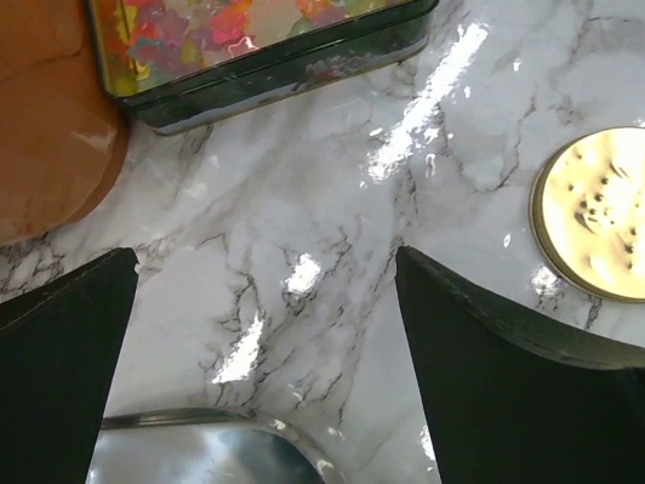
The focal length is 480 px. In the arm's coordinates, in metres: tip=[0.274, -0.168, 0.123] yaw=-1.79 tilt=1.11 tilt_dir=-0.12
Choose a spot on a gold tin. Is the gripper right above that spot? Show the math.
Gold tin: pixel (599, 189)
Going straight down, the gripper lands at: (306, 279)
Offset right in the image ≈ 0.143 m
Offset up in the image ≈ 0.039 m
Image right, in the arm's axes = (cos(yaw), sin(yaw)) = (cos(-1.79), sin(-1.79)) = (-0.217, -0.976)
Image up, in the arm's axes = (-sin(yaw), cos(yaw)) = (0.976, -0.217)
Move = offset right × image right + offset up × image up = 0.143 × (-0.217, -0.976) + 0.039 × (0.976, -0.217) = (0.007, -0.148) m
Goal = tip + move = (0.274, -0.168) + (0.007, -0.148) = (0.281, -0.316) m
Distance to move = √(0.007² + (-0.148)²) = 0.148 m
Lined up (within 0.02 m)? 0.148 ≥ 0.02, so no
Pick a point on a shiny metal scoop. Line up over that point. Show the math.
Shiny metal scoop: pixel (195, 444)
Going straight down, the gripper lands at: (306, 279)
Offset right in the image ≈ -0.059 m
Offset up in the image ≈ -0.085 m
Image right, in the arm's axes = (cos(yaw), sin(yaw)) = (cos(-1.79), sin(-1.79)) = (-0.217, -0.976)
Image up, in the arm's axes = (-sin(yaw), cos(yaw)) = (0.976, -0.217)
Move = offset right × image right + offset up × image up = -0.059 × (-0.217, -0.976) + (-0.085) × (0.976, -0.217) = (-0.070, 0.076) m
Goal = tip + move = (0.274, -0.168) + (-0.070, 0.076) = (0.204, -0.092) m
Distance to move = √((-0.070)² + 0.076²) = 0.103 m
Already lined up (within 0.02 m)? 0.103 ≥ 0.02, so no
